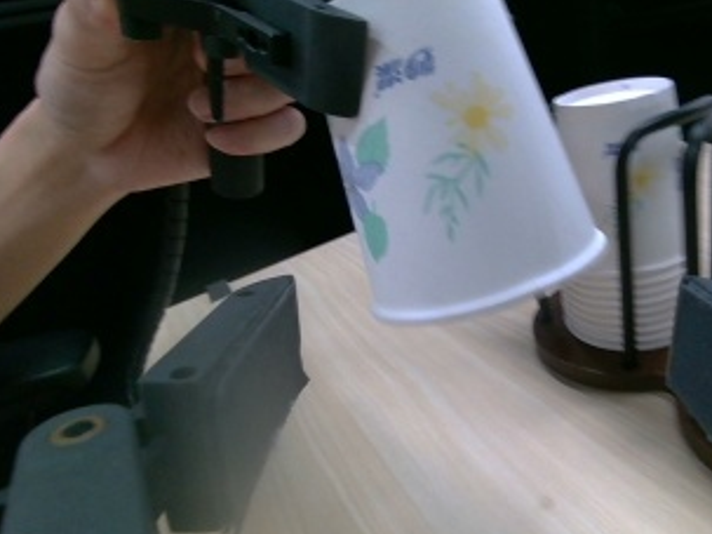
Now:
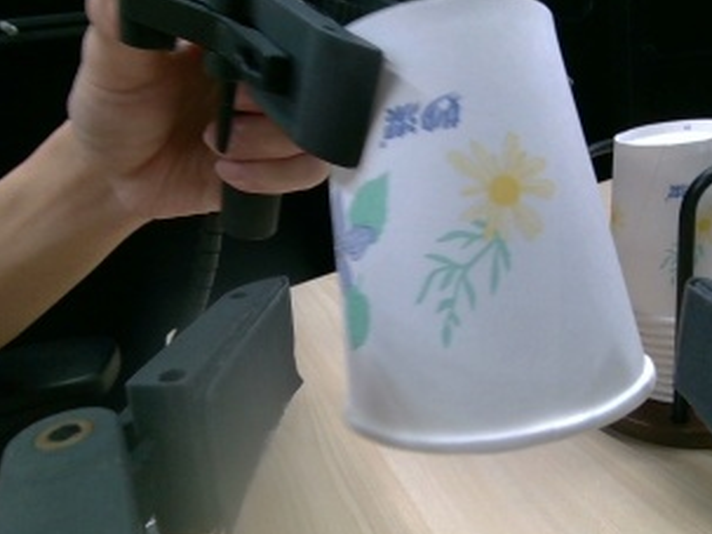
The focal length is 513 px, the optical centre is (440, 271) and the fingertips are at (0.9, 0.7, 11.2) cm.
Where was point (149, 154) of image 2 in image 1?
[121, 128]
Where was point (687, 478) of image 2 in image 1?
[636, 418]
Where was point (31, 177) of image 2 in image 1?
[2, 161]
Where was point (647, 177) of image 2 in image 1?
[585, 136]
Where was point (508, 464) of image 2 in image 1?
[471, 419]
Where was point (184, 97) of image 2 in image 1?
[149, 72]
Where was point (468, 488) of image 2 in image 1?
[436, 444]
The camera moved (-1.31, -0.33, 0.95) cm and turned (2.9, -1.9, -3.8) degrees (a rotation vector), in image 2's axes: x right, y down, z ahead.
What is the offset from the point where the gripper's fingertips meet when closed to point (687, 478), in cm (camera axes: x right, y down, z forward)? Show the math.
In image 1: (636, 418)
Lens distortion: small
With the camera's turn undone = (636, 418) rotated by (-2.9, 1.9, 3.8) degrees = (648, 462)
Disparity in x = 648 - 687 = -39 px
Pixels from centre = 648 - 440 = 208 px
Depth = (focal length × move right - pixels from centre × move ahead) / disparity = (513 × (-1.31) - 208 × 0.95) / (-39) = (-672.03 - 197.6) / (-39) = -869.63 / (-39) = 22.3 cm
Right of the camera = (x - centre x) × depth / focal length = (687 - 440) × 22.3 / 513 = 10.7 cm
Down from the camera = (y - centre y) × depth / focal length = (478 - 271) × 22.3 / 513 = 9.0 cm
Offset = (right, down, depth) - fingertips = (10.7, 9.0, 22.3) - (0.9, 0.7, 11.2) = (9.8, 8.3, 11.1) cm
Is that point where the fingertips would close? no
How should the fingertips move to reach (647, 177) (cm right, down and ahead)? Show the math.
In image 1: (585, 136)
Lens distortion: small
With the camera's turn undone = (585, 136) rotated by (-2.9, 1.9, 3.8) degrees = (610, 173)
Disparity in x = 610 - 647 = -37 px
Pixels from centre = 610 - 440 = 170 px
Depth = (focal length × move right - pixels from centre × move ahead) / disparity = (513 × (-1.31) - 170 × 0.95) / (-37) = (-672.03 - 161.5) / (-37) = -833.53 / (-37) = 22.5 cm
Right of the camera = (x - centre x) × depth / focal length = (647 - 440) × 22.5 / 513 = 9.1 cm
Down from the camera = (y - centre y) × depth / focal length = (177 - 271) × 22.5 / 513 = -4.1 cm
Offset = (right, down, depth) - fingertips = (9.1, -4.1, 22.5) - (0.9, 0.7, 11.2) = (8.2, -4.8, 11.3) cm
Is that point where the fingertips would close? no
